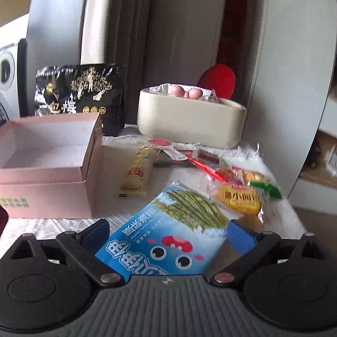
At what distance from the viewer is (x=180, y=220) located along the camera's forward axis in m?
0.174

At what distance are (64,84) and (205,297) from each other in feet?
1.548

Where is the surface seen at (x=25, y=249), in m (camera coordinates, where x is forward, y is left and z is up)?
(0.066, 0.067, -0.037)

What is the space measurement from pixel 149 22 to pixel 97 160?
27.74 inches

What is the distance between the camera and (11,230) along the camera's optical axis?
0.532 feet

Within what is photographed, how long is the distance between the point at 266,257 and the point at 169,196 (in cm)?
13.9

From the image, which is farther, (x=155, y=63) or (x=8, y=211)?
(x=155, y=63)

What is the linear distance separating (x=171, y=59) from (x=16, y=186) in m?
0.769

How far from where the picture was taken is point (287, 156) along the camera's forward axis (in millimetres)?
963

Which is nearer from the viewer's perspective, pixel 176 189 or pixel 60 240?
pixel 60 240

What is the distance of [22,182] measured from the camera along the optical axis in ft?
0.526

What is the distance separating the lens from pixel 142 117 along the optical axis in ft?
1.342

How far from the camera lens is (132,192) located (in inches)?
9.61

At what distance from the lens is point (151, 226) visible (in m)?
0.169

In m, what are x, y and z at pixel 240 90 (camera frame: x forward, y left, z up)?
(0.968, -0.402, 0.438)

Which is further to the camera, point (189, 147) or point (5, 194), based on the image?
point (189, 147)

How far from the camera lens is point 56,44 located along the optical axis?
1.569 feet
